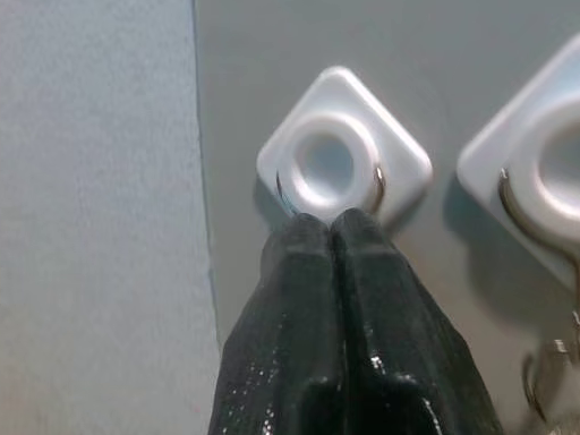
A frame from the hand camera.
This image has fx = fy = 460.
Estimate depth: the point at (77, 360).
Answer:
The camera is separated from the point at (77, 360) by 205 mm.
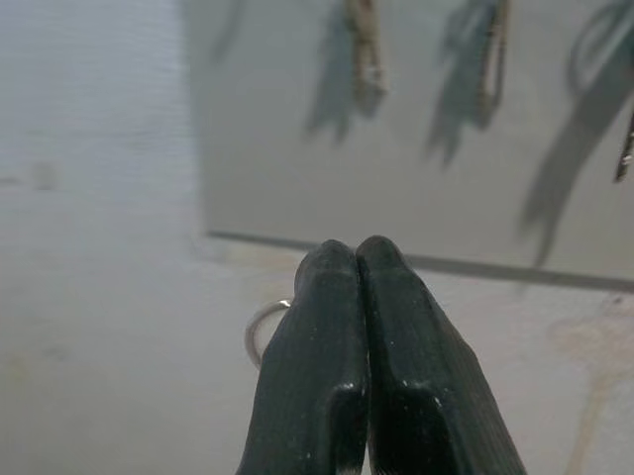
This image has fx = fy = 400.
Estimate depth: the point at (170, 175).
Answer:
The camera is separated from the point at (170, 175) by 259 mm.
